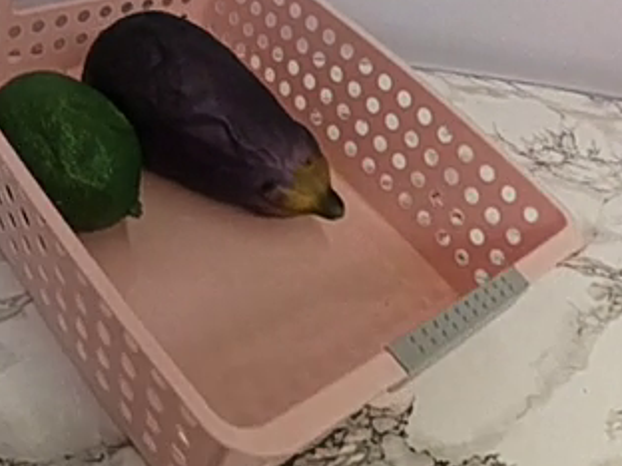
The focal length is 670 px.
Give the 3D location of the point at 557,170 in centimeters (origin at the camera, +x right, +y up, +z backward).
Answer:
(18.8, 5.2, -49.3)

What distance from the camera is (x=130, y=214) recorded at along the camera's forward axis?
0.957 feet

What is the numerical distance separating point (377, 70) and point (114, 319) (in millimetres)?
213

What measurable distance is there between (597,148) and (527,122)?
7.4cm

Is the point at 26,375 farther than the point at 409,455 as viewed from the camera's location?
No

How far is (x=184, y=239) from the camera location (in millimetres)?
323

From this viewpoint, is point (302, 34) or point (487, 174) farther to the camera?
point (302, 34)

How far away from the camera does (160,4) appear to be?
0.408 metres

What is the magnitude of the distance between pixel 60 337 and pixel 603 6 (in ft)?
1.819

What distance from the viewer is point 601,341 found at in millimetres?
375

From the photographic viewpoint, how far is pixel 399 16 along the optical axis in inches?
20.27

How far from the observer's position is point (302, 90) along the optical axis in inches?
15.54

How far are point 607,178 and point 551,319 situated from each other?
0.200 metres

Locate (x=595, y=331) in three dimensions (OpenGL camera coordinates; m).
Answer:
(0.171, -0.056, -0.378)

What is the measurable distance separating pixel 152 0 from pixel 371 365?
0.978 feet

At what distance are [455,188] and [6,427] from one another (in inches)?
9.37

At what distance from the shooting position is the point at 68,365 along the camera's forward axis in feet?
0.858

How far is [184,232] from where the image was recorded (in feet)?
1.072

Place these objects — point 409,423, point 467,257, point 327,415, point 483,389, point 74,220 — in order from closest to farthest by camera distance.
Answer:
point 327,415 → point 74,220 → point 409,423 → point 483,389 → point 467,257

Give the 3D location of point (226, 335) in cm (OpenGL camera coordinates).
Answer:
(-3.7, -4.5, -29.3)

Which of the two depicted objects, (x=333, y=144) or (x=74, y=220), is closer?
(x=74, y=220)

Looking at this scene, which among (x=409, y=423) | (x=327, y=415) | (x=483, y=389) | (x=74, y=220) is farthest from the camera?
(x=483, y=389)

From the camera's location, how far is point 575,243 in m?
0.285
